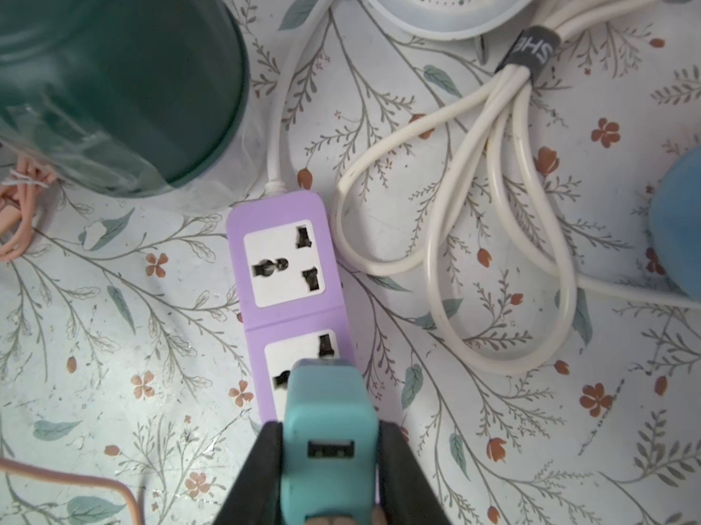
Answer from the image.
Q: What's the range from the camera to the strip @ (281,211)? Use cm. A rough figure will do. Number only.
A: 15
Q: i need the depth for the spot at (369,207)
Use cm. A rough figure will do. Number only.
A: 18
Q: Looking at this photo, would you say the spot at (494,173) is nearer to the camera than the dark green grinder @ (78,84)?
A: No.
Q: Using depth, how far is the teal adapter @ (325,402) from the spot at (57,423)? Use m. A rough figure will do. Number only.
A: 0.18
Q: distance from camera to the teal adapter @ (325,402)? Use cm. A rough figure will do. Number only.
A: 9
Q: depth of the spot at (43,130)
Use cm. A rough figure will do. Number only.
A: 8
